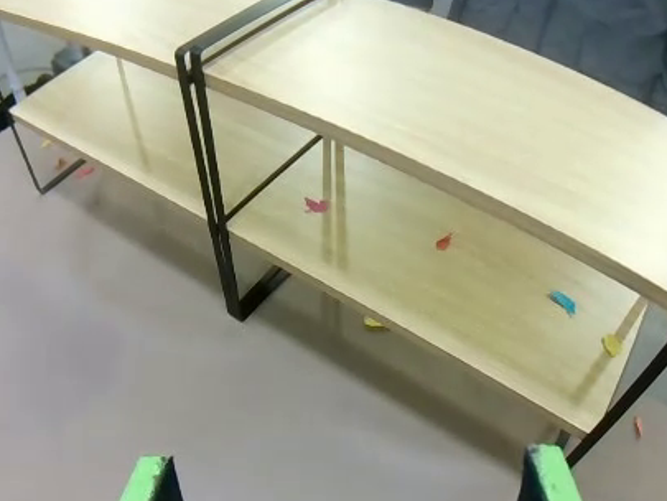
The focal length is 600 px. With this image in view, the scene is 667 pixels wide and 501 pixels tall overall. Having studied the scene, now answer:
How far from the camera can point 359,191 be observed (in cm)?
62.3

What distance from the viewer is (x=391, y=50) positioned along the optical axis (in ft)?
1.58

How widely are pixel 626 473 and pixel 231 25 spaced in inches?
23.81

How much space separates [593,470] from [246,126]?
1.844 feet

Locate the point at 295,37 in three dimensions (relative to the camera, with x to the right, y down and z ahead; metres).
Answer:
(-0.032, -0.185, 0.493)

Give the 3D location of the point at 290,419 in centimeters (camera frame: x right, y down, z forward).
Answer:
(-4.6, 18.1, 62.2)

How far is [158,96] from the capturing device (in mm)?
741

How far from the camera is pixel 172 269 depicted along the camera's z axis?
2.476 feet

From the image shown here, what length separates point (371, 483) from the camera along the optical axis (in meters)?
0.57

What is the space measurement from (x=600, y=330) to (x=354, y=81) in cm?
31.1

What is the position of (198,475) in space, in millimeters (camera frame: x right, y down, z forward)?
(-141, 231, 575)

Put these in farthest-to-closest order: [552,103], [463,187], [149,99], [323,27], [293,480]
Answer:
1. [149,99]
2. [293,480]
3. [323,27]
4. [552,103]
5. [463,187]

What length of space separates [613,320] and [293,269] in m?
0.31

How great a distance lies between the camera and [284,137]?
685 millimetres

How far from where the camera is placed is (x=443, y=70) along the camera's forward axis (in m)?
0.46

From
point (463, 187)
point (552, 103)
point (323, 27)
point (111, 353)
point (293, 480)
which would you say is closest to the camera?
point (463, 187)

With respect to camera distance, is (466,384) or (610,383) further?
(466,384)

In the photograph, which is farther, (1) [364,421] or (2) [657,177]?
(1) [364,421]

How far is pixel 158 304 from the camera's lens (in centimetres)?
71.8

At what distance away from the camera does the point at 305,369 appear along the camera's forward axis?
662 millimetres

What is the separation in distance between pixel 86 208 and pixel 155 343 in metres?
0.27

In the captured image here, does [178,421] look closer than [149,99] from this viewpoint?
Yes

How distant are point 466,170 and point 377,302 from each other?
181mm
